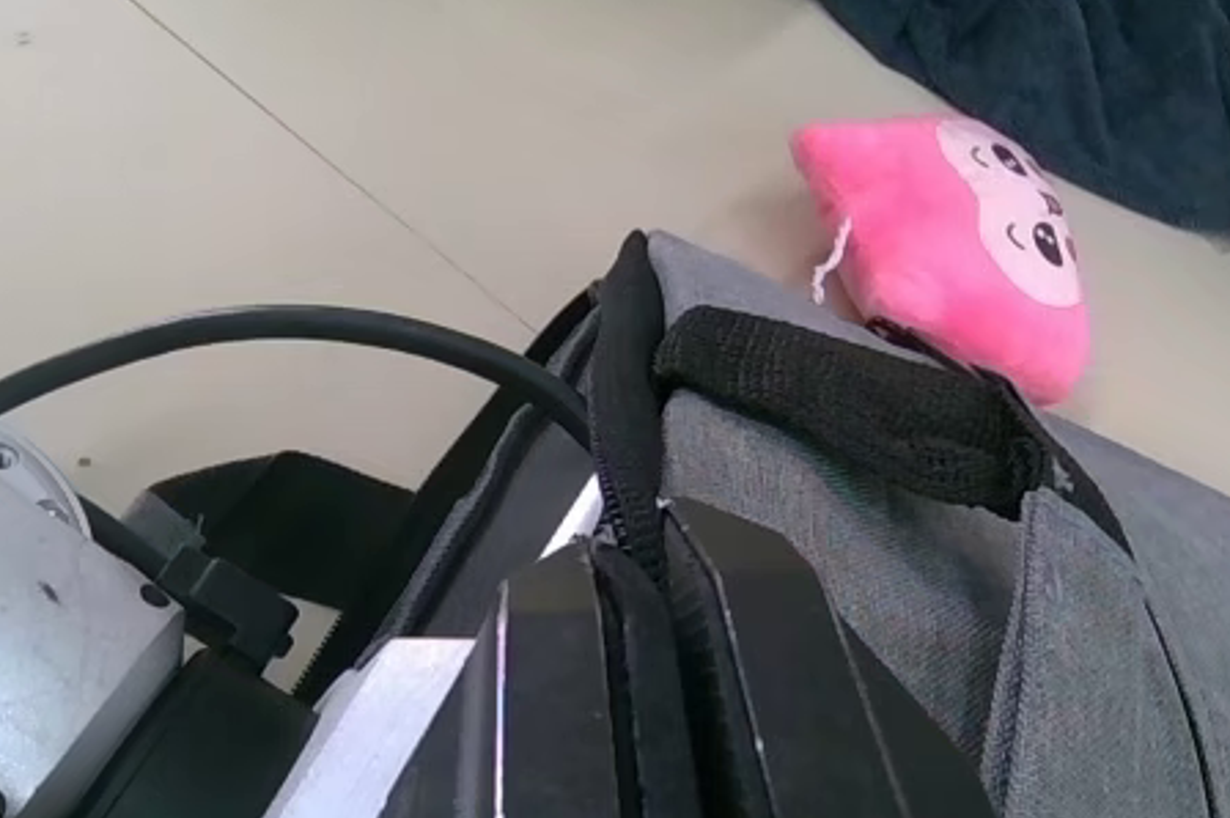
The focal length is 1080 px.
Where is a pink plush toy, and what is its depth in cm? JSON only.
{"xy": [954, 245], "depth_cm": 29.5}
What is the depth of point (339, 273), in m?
0.311
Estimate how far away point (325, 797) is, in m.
0.127
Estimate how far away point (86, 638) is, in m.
0.144
